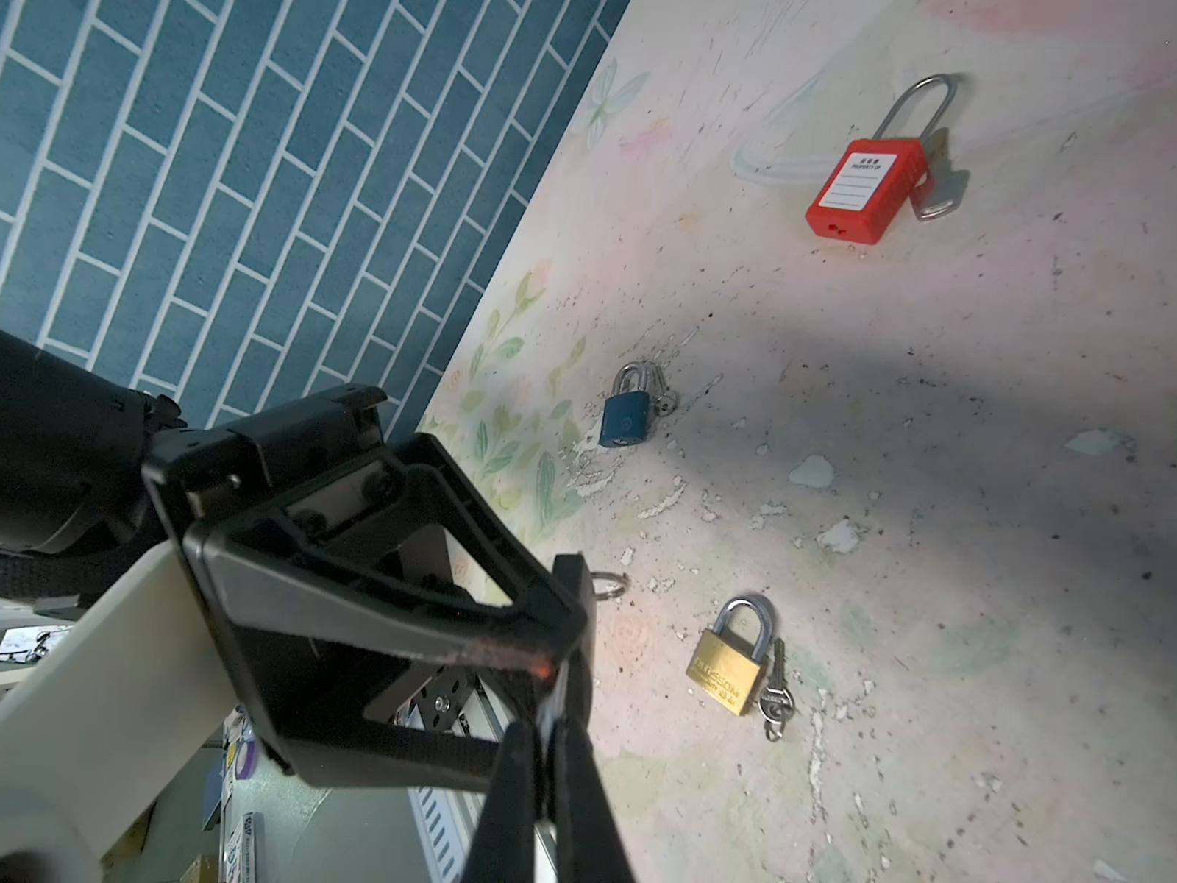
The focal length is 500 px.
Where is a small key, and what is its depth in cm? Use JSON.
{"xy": [774, 700], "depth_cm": 24.6}
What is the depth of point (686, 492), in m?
0.321
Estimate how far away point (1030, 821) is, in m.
0.174
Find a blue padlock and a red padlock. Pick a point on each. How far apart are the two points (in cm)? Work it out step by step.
Blue padlock: at (632, 406), depth ~ 36.2 cm
Red padlock: at (882, 170), depth ~ 26.7 cm
Offset across the image ~ 15.9 cm
Depth offset = 36.2 - 26.7 = 9.5 cm
Total distance = sqrt(offset across the image**2 + depth offset**2) = sqrt(15.9**2 + 9.5**2) = 18.5 cm
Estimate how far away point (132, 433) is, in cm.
16.6
